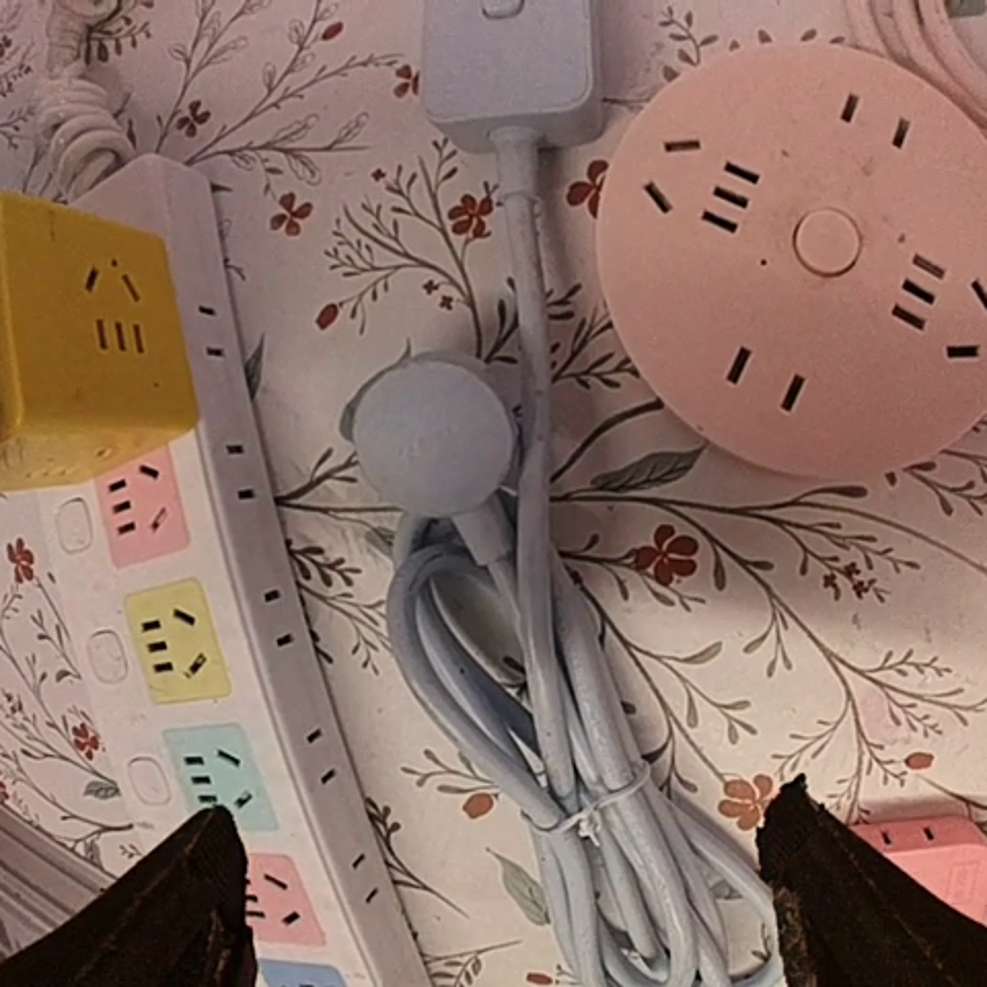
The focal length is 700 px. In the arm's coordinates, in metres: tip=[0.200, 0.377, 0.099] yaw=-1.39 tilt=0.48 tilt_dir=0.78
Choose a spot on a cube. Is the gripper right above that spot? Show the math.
Cube: pixel (31, 340)
Spot straight below the gripper: (587, 695)
Gap right in the picture ≈ -0.102 m
Gap up in the picture ≈ 0.086 m
Picture right, in the arm's axes = (cos(yaw), sin(yaw)) = (cos(-1.39), sin(-1.39)) = (0.180, -0.984)
Picture up, in the arm's axes = (-sin(yaw), cos(yaw)) = (0.984, 0.180)
Move = gap right × picture right + gap up × picture up = -0.102 × (0.180, -0.984) + 0.086 × (0.984, 0.180) = (0.066, 0.116) m
New position = tip + move = (0.200, 0.377) + (0.066, 0.116) = (0.266, 0.493) m
Distance to move = √(0.066² + 0.116²) = 0.133 m
Lined up (within 0.02 m)? 0.133 ≥ 0.02, so no
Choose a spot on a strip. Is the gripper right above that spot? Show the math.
Strip: pixel (256, 617)
Spot straight below the gripper: (587, 695)
Gap right in the picture ≈ -0.085 m
Gap up in the picture ≈ 0.017 m
Picture right, in the arm's axes = (cos(yaw), sin(yaw)) = (cos(-1.39), sin(-1.39)) = (0.180, -0.984)
Picture up, in the arm's axes = (-sin(yaw), cos(yaw)) = (0.984, 0.180)
Move = gap right × picture right + gap up × picture up = -0.085 × (0.180, -0.984) + 0.017 × (0.984, 0.180) = (0.001, 0.087) m
New position = tip + move = (0.200, 0.377) + (0.001, 0.087) = (0.201, 0.464) m
Distance to move = √(0.001² + 0.087²) = 0.087 m
Lined up (within 0.02 m)? 0.087 ≥ 0.02, so no
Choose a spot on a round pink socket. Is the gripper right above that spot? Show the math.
Round pink socket: pixel (821, 258)
Spot straight below the gripper: (587, 695)
Gap right in the picture ≈ 0.054 m
Gap up in the picture ≈ 0.098 m
Picture right, in the arm's axes = (cos(yaw), sin(yaw)) = (cos(-1.39), sin(-1.39)) = (0.180, -0.984)
Picture up, in the arm's axes = (-sin(yaw), cos(yaw)) = (0.984, 0.180)
Move = gap right × picture right + gap up × picture up = 0.054 × (0.180, -0.984) + 0.098 × (0.984, 0.180) = (0.106, -0.035) m
New position = tip + move = (0.200, 0.377) + (0.106, -0.035) = (0.306, 0.342) m
Distance to move = √(0.106² + (-0.035)²) = 0.112 m
Lined up (within 0.02 m)? 0.112 ≥ 0.02, so no
